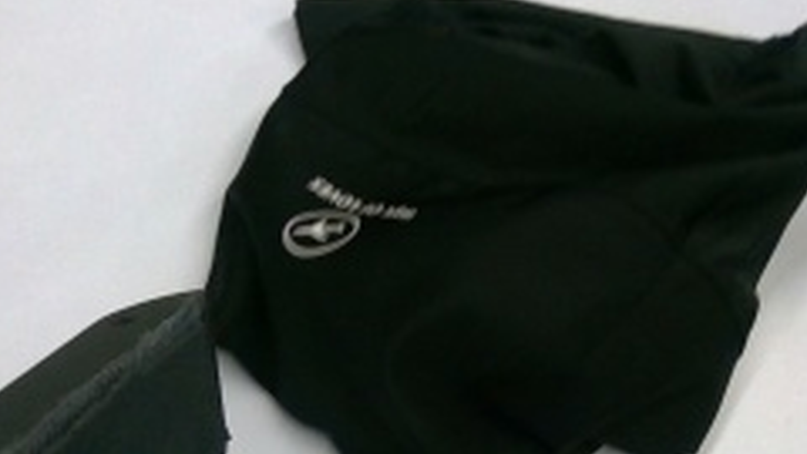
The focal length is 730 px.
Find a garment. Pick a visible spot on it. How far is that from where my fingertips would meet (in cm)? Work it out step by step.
Where the fingertips would meet: at (573, 317), depth ~ 11.4 cm
Garment: at (529, 173), depth ~ 24.2 cm
Forward = object depth - fingertip depth = 24.2 - 11.4 = 12.8 cm
Right of the fingertips ~ -0.4 cm
Down from the fingertips ~ -3.9 cm
Straight-line distance = sqrt(forward**2 + right**2 + down**2) = sqrt(12.8**2 + (-0.4)**2 + (-3.9)**2) = 13.4 cm
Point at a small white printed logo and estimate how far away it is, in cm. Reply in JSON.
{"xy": [321, 230], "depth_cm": 23.0}
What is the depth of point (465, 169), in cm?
24.7
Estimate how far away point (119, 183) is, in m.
0.267
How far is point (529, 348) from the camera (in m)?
0.207
